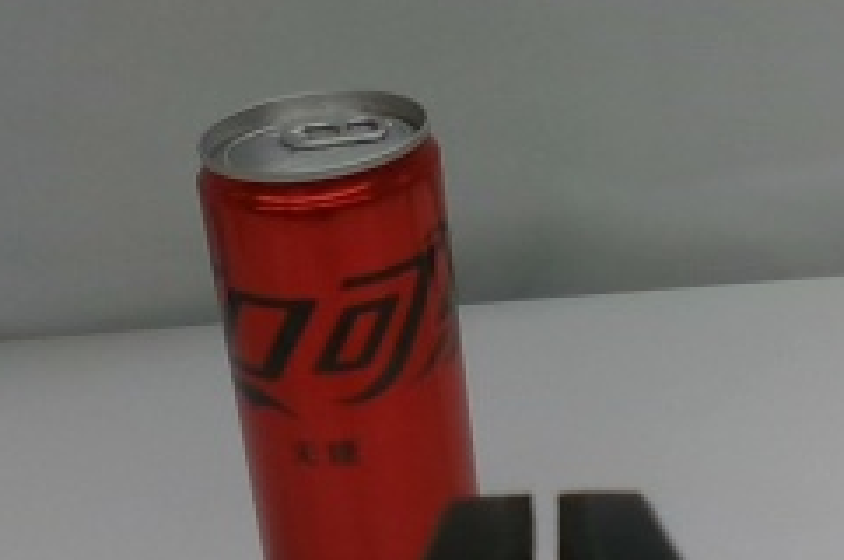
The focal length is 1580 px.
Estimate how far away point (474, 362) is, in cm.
55.8
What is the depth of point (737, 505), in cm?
46.2
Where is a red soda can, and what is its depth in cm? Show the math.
Location: (320, 176)
Edge pixels: (239, 406), (460, 369)
Span in the image = √((460 - 239)² + (406 - 369)²) = 224 px
Real span ≈ 5.2 cm
Distance = focal length × real span / span in the image = 1580 × 5.2 / 224 = 36.7 cm
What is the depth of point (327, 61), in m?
0.59
